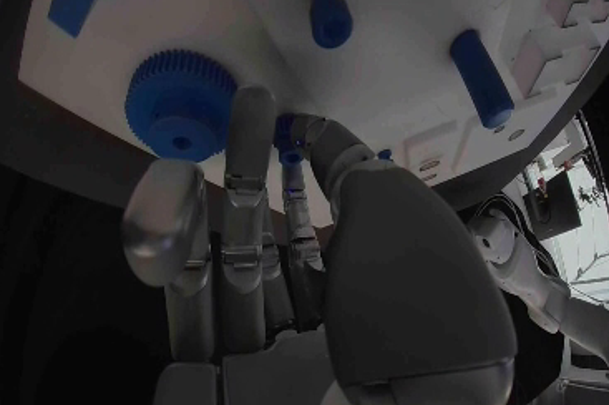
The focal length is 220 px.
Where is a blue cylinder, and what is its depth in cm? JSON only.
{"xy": [490, 97], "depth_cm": 7.7}
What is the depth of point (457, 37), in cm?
8.6
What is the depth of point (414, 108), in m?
0.155
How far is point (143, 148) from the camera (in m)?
0.113
